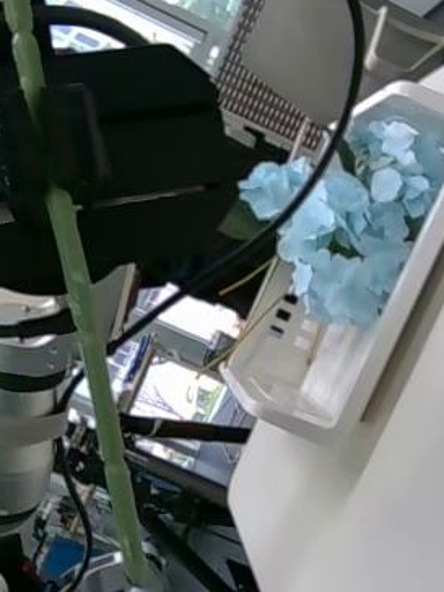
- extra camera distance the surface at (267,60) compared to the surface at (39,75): 190.7 cm.
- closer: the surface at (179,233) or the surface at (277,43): The surface at (179,233).
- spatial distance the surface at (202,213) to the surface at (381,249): 50.1 cm.
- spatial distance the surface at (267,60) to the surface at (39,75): 203.2 cm.
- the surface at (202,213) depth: 20.6 cm.
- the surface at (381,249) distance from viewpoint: 67.7 cm.
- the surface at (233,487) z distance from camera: 104.4 cm.
